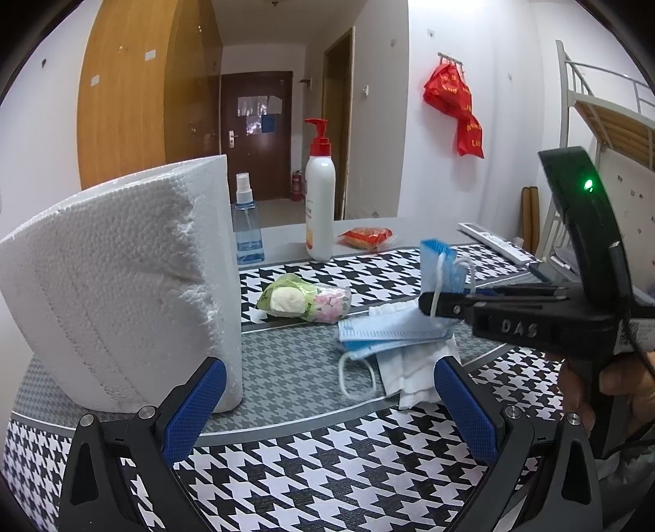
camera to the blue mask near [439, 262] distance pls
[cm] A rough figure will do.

15cm

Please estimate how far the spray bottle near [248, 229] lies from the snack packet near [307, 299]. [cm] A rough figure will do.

16cm

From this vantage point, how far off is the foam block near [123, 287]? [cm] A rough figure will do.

9cm

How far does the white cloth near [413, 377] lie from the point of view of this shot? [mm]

177mm

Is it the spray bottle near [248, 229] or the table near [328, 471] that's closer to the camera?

the table

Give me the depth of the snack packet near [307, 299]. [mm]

241mm

